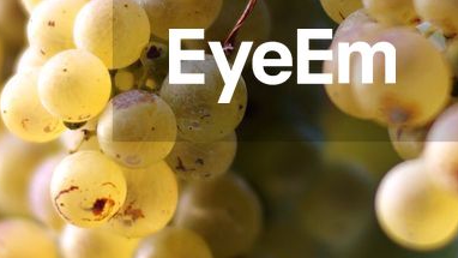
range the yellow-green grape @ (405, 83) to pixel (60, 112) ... 51mm.
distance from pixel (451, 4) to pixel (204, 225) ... 79mm.
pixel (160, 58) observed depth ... 318mm.
